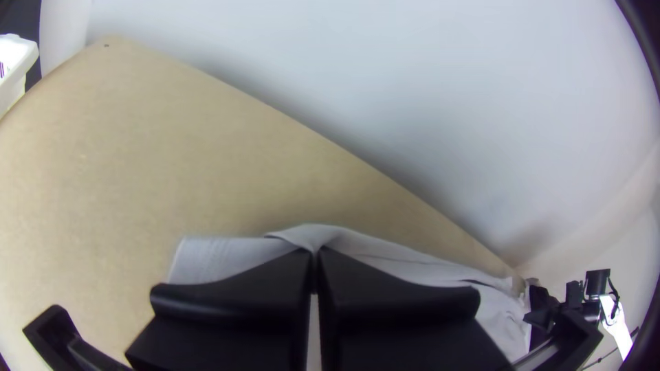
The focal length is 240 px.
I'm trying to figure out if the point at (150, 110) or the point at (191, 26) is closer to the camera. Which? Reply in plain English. The point at (150, 110) is closer.
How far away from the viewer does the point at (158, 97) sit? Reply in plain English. It's 16.1 cm away.
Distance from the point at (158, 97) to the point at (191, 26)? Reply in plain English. Estimated: 31.3 cm.
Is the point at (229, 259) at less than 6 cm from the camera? No
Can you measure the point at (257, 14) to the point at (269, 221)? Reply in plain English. ~36.2 cm
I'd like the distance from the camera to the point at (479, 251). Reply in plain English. I'd estimate 33.2 cm.
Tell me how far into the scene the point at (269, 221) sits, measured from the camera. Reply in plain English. Looks like 16.1 cm.
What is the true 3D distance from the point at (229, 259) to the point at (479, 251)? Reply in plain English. Estimated: 40.4 cm.
